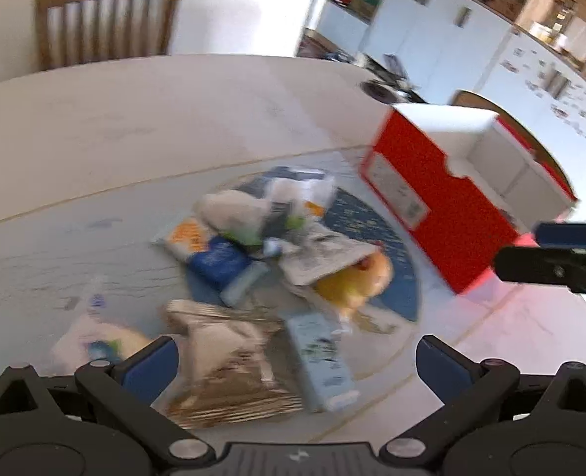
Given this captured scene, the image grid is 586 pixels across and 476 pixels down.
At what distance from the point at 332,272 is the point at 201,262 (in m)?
0.110

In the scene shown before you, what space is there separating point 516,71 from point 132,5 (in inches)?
76.84

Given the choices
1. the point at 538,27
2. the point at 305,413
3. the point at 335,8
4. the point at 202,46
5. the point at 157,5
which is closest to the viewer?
the point at 305,413

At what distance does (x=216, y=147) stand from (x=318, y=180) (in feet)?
0.514

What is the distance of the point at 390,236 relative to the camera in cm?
42.0

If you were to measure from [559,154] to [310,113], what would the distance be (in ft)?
5.935

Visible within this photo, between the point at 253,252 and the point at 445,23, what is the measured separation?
237.2 centimetres

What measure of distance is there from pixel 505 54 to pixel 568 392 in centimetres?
229.4

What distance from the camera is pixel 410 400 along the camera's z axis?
0.960 feet

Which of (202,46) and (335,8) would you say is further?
(335,8)

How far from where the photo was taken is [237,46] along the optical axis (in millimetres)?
1288

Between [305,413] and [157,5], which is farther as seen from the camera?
[157,5]

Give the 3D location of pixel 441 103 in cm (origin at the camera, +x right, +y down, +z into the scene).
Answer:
(97.4, -89.6, 219.2)

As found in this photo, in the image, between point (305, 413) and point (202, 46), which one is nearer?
point (305, 413)

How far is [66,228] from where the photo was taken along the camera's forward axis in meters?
0.303

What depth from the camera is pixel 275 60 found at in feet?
2.146

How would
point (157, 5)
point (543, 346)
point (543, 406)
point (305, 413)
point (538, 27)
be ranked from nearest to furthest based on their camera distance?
point (543, 406), point (305, 413), point (543, 346), point (157, 5), point (538, 27)

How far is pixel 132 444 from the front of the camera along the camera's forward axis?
0.185 feet

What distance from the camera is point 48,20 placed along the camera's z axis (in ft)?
2.484

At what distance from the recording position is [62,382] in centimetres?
8.0

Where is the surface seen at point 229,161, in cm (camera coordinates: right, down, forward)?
(-7.5, -9.0, 42.4)

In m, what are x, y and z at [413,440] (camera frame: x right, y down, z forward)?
(0.023, 0.038, 0.060)

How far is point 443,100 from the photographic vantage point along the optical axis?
7.118ft
